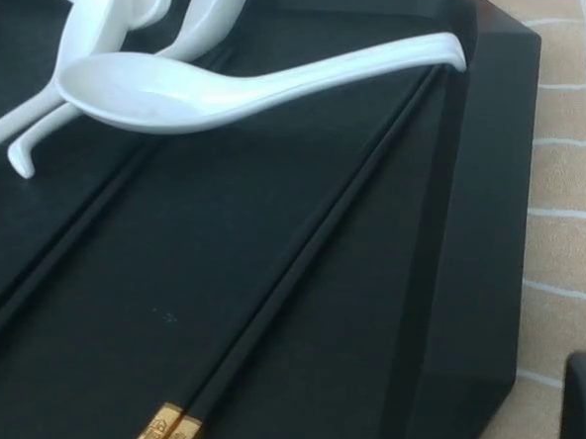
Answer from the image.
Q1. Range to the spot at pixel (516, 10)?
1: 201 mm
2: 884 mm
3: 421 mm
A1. 3

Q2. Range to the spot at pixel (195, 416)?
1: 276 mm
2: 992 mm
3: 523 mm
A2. 1

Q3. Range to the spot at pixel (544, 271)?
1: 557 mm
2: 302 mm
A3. 2

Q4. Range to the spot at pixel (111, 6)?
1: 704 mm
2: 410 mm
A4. 2

